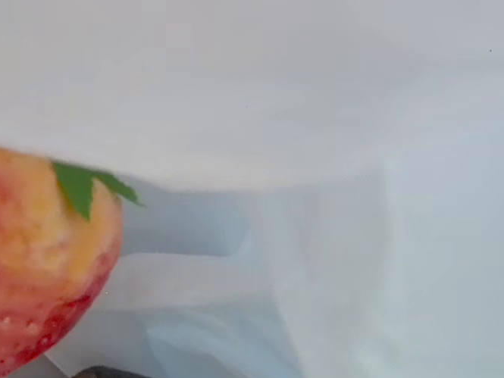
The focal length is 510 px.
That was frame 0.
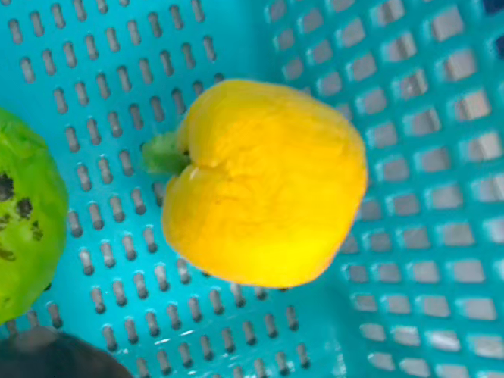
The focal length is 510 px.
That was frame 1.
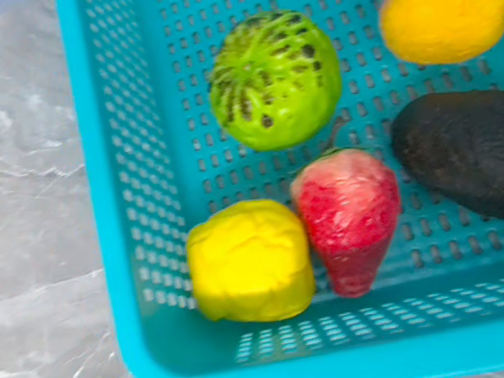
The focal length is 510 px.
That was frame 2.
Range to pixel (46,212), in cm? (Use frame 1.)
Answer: roughly 13.5 centimetres
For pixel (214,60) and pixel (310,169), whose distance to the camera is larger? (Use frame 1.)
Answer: pixel (214,60)
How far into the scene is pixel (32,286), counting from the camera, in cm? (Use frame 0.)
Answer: roughly 9.2 centimetres
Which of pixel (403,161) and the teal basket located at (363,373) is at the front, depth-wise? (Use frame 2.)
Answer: the teal basket located at (363,373)
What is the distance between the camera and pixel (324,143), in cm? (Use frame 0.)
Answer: roughly 20.3 centimetres
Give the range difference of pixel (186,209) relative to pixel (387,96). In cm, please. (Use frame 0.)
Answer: roughly -5.7 centimetres
